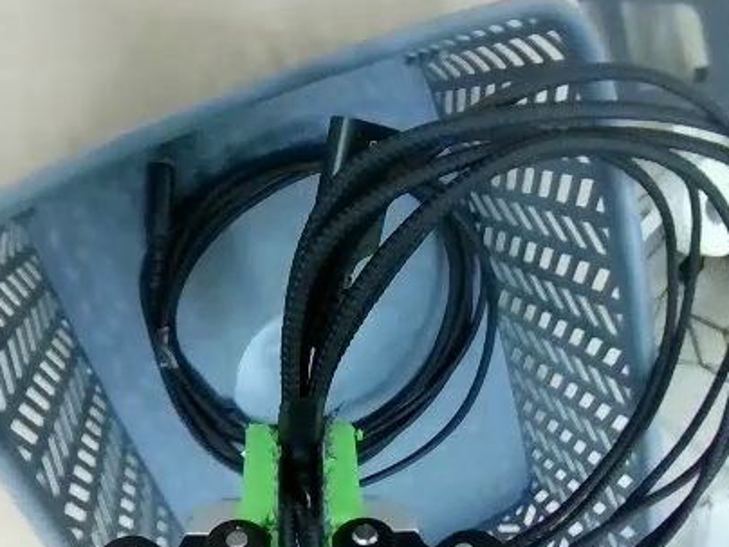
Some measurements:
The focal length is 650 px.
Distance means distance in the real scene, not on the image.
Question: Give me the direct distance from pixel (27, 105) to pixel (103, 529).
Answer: 7.2 in.

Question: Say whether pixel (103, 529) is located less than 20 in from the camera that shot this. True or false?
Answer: True.

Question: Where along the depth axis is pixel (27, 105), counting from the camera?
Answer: 10.0 in.

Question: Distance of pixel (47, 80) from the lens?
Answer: 10.0 in.

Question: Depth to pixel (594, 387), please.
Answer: 10.8 in.

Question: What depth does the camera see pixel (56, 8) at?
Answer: 9.7 in.

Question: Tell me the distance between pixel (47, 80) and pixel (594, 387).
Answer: 10.9 in.

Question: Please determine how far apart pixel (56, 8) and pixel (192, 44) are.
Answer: 2.5 in.

